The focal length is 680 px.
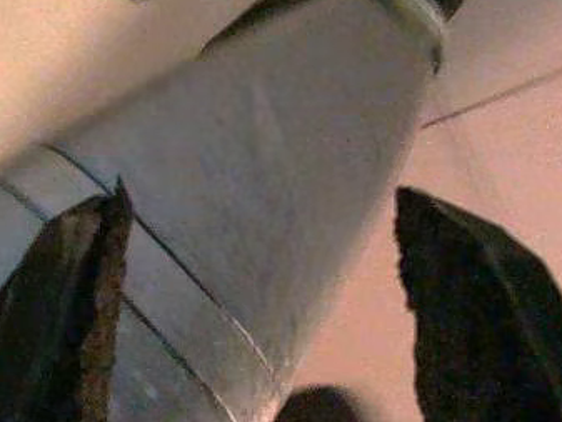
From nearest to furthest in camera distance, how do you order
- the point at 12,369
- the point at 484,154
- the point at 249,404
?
the point at 12,369 < the point at 249,404 < the point at 484,154

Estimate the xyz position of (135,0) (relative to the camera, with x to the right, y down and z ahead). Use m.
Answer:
(-0.149, -0.216, 0.666)

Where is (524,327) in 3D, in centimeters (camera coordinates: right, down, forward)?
(2.8, 1.3, 8.4)

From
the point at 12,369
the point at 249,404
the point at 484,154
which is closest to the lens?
the point at 12,369

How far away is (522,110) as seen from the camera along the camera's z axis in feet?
2.044

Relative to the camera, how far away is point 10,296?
86 millimetres

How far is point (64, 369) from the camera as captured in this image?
7.6 cm

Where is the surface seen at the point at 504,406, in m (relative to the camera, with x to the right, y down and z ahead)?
(0.026, 0.023, 0.086)

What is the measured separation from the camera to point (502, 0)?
58.5cm

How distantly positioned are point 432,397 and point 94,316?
5.4 centimetres

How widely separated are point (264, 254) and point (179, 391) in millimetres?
35

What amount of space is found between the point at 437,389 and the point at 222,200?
5.5cm

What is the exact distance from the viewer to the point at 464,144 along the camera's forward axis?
2.076 feet

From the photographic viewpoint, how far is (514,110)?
2.043ft

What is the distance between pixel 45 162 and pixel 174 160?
2.5 centimetres

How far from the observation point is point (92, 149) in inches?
5.07

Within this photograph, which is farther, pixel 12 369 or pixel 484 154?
pixel 484 154

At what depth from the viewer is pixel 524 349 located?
83 mm

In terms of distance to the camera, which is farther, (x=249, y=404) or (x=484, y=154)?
(x=484, y=154)

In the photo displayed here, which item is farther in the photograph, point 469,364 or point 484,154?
point 484,154

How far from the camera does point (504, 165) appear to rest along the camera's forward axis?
643 mm

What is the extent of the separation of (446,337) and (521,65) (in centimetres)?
55.5
